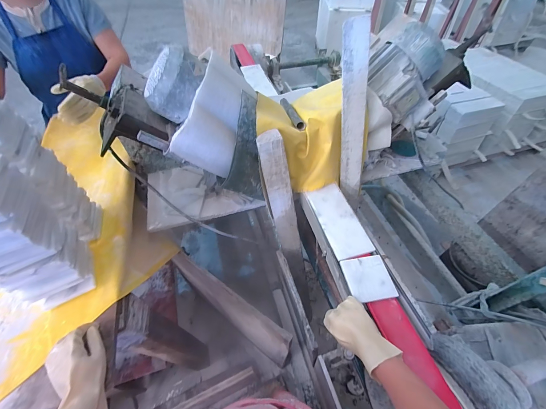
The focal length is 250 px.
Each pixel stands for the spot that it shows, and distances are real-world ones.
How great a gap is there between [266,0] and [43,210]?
247.6 cm

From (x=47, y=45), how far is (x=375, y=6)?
1992 millimetres

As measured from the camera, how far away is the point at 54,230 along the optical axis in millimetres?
473

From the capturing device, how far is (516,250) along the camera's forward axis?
110.5 centimetres

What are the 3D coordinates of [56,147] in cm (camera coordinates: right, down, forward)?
(-75.6, -19.8, 87.0)

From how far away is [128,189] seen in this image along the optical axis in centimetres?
76.0

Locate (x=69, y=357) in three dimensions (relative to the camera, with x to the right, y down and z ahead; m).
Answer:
(-0.349, 0.262, 0.426)

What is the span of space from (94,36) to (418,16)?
2.483 m

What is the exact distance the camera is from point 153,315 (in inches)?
27.32

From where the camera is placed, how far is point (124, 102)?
57.6cm

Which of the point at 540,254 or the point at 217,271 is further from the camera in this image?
the point at 217,271

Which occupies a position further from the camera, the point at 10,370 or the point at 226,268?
the point at 226,268

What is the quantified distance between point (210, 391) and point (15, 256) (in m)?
0.636

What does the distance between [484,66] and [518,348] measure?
1740 millimetres

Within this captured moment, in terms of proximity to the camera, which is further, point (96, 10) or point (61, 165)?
point (96, 10)

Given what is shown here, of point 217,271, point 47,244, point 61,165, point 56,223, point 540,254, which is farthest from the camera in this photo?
point 217,271

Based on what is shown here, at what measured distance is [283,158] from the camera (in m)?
0.637

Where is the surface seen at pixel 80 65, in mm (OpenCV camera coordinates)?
(-700, -507, 906)

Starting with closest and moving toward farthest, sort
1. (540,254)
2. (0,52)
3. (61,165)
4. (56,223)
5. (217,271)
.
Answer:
(56,223) < (61,165) < (0,52) < (540,254) < (217,271)

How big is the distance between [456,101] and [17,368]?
6.594 ft

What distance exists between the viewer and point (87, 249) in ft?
1.937

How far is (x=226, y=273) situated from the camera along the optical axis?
1.445 m

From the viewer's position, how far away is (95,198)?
72.9 cm
